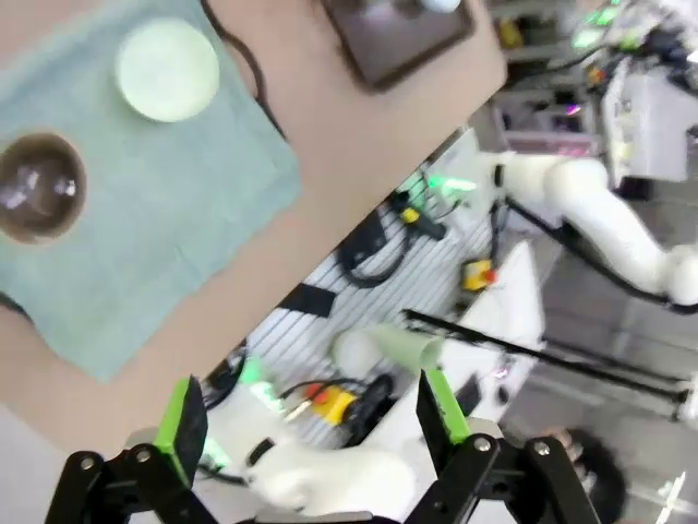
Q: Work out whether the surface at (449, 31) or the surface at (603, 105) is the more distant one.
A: the surface at (603, 105)
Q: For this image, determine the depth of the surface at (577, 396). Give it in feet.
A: 7.8ft
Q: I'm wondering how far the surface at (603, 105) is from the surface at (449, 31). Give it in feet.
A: 5.6ft
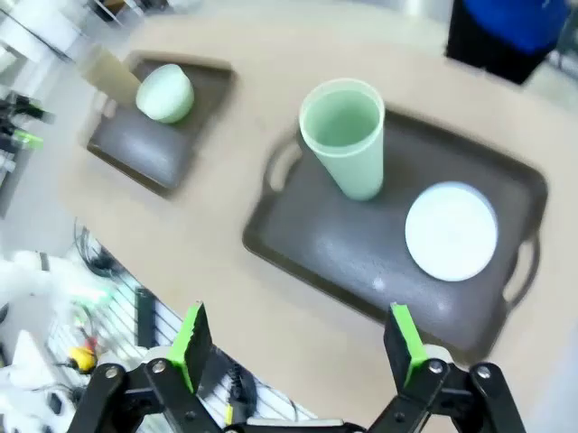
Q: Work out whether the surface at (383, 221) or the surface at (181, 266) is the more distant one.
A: the surface at (181, 266)
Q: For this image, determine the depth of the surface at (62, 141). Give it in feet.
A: 7.8ft
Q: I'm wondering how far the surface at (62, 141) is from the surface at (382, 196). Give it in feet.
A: 9.8ft
